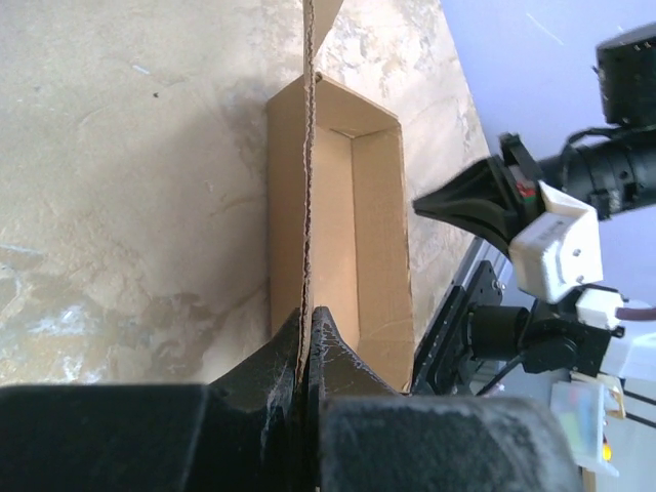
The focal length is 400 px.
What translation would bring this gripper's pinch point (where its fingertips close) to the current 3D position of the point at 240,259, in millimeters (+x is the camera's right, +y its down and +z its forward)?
(-52, -18, 112)

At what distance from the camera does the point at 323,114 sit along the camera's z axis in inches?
11.80

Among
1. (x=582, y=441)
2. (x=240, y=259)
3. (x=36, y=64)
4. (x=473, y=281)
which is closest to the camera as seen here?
(x=36, y=64)

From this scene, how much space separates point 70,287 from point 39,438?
190mm

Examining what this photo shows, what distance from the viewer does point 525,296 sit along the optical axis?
2.065ft

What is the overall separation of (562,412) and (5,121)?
0.807 meters

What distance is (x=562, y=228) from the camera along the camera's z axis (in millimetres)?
233

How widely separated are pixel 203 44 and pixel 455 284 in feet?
1.202

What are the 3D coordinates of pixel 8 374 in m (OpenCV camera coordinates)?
(-0.140, 0.054, 0.171)

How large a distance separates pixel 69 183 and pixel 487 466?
0.220m

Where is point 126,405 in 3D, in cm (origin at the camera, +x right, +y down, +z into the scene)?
(-1.7, 1.3, 3.2)

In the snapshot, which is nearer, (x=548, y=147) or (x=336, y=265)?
(x=336, y=265)

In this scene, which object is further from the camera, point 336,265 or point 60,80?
point 336,265

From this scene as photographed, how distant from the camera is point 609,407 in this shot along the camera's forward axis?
709 millimetres

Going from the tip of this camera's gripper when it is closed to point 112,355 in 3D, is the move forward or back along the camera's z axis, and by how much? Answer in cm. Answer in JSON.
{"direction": "forward", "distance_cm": 5.3}

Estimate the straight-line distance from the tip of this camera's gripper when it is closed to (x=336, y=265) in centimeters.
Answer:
17.5

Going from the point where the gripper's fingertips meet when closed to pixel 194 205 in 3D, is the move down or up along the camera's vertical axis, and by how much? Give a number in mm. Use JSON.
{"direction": "up", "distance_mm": 51}

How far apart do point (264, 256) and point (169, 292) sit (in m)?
0.071

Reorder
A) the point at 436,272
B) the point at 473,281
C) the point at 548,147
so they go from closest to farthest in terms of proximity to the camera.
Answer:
1. the point at 436,272
2. the point at 473,281
3. the point at 548,147

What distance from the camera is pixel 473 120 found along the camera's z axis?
549 millimetres

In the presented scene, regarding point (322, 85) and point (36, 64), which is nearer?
point (36, 64)

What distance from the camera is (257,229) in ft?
0.894

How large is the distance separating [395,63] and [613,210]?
251 mm

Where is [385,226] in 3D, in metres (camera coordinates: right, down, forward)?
(0.043, -0.019, 0.329)

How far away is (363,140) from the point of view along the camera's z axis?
0.339m

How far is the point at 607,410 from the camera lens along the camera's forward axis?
2.361ft

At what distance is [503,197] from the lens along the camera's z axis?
0.292m
